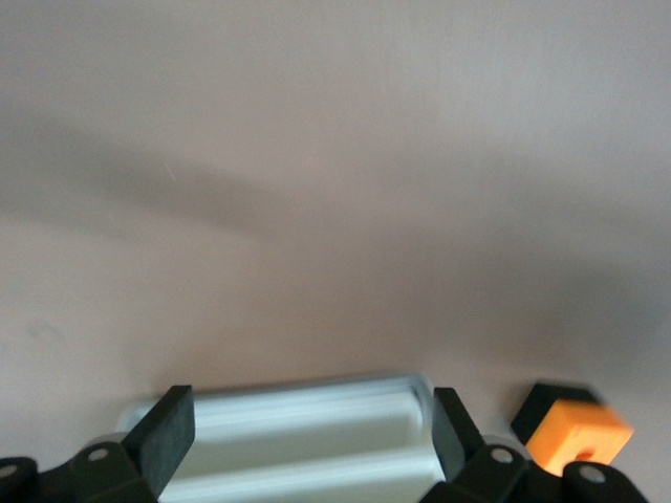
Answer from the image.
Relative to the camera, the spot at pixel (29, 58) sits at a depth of 24.6cm.
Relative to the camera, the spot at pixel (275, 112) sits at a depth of 27.7cm.
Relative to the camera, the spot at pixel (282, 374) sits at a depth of 38.9cm.
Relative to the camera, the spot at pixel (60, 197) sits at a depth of 28.6cm.
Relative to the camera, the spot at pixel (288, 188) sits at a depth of 30.4cm.
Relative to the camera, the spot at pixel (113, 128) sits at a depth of 27.0cm.
